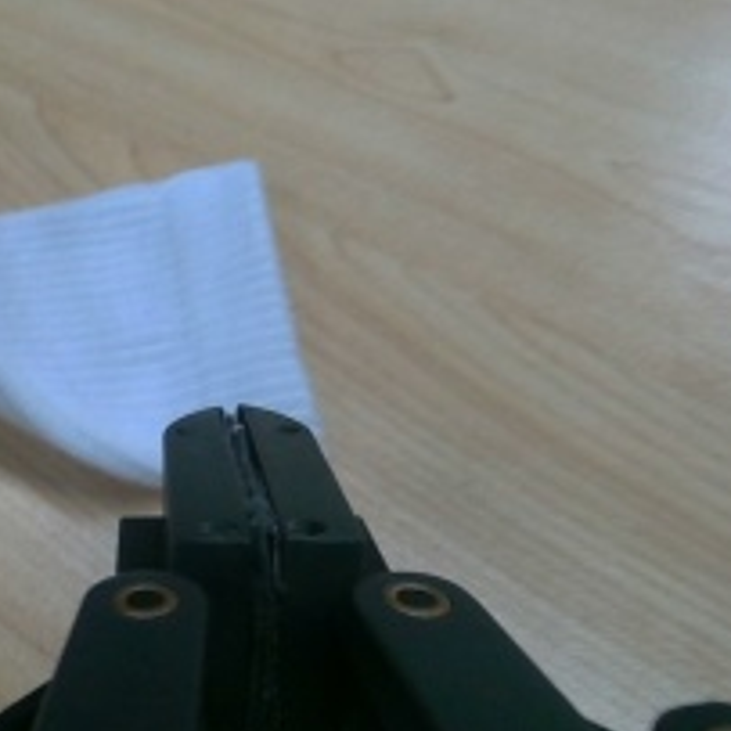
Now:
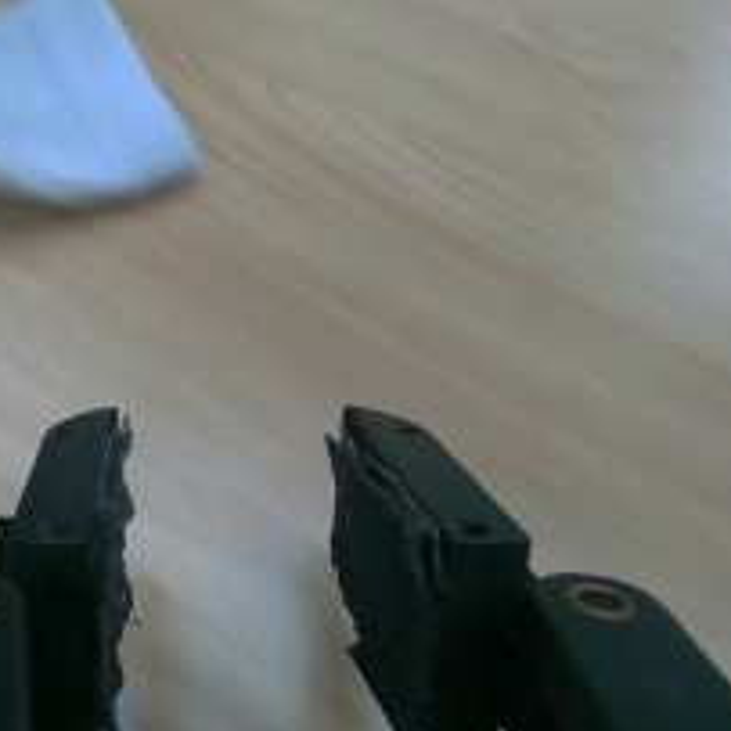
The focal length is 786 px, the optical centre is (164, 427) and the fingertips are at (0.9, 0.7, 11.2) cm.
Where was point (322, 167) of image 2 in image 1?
[398, 343]
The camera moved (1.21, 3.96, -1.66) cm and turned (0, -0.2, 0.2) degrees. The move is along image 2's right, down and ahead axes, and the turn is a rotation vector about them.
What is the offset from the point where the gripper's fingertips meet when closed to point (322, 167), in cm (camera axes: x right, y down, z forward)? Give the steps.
In image 1: (398, 343)
Lens distortion: small
Without the rotation = (398, 343) rotated by (0, 0.2, -0.2) degrees = (401, 342)
Disparity in y = 342 - 167 = 175 px
Pixels from centre = 342 - 427 = -85 px
Depth = (focal length * move down - pixels from centre * move ahead) / disparity = (786 * 3.96 - (-85) * (-1.66)) / 175 = (3112.56 - 141.1) / 175 = 2971.46 / 175 = 17.0 cm
Right of the camera = (x - centre x) * depth / focal length = (322 - 164) * 17.0 / 786 = 3.4 cm
Down from the camera = (y - centre y) * depth / focal length = (167 - 427) * 17.0 / 786 = -5.6 cm
From the fingertips = (right, down, depth) - fingertips = (3.4, -5.6, 17.0) - (0.9, 0.7, 11.2) = (2.5, -6.3, 5.8) cm
Between the fingers? no
